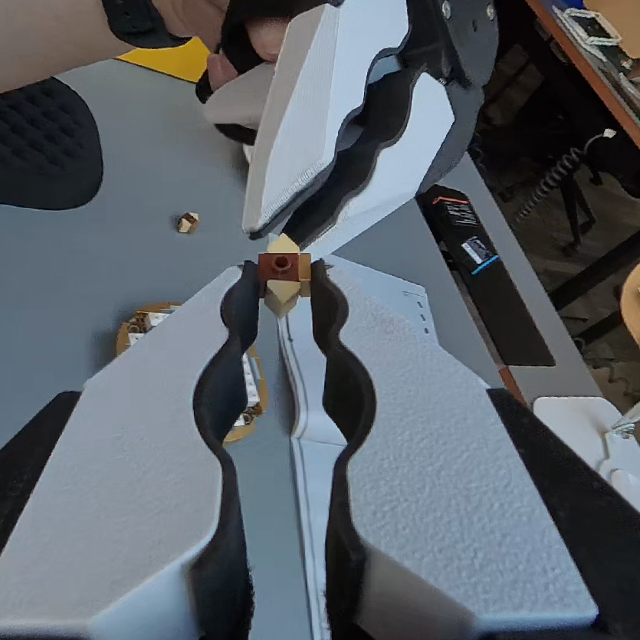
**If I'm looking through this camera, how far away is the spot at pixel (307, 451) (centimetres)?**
42.1

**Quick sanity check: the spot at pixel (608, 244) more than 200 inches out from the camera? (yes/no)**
no

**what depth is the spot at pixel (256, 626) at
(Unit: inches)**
13.2

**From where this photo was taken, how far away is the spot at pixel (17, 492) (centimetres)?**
7.7

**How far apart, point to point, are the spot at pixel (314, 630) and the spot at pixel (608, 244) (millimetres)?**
3282

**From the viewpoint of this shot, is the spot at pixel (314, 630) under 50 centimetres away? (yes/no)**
yes

